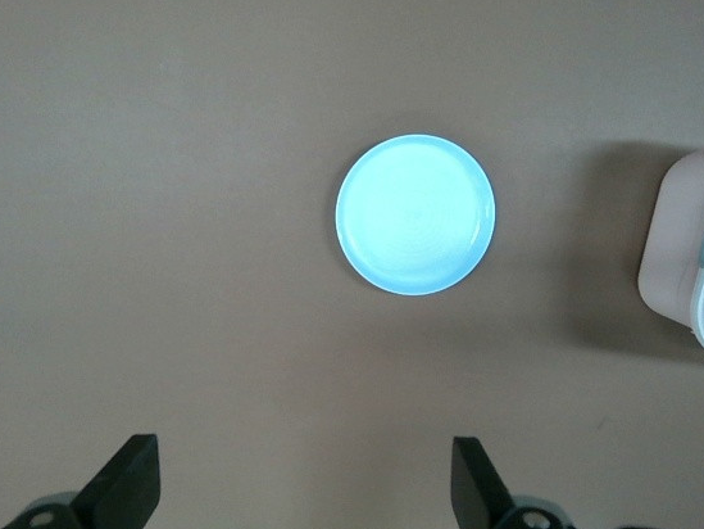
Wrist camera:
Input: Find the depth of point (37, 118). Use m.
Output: Approx. 0.565 m.
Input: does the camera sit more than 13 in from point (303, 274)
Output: Yep.
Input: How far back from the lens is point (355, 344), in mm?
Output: Approx. 619 mm.
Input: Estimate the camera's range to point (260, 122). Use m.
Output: Approx. 0.577 m.
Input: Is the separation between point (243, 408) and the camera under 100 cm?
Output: Yep.
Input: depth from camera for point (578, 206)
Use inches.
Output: Approx. 23.9 in.
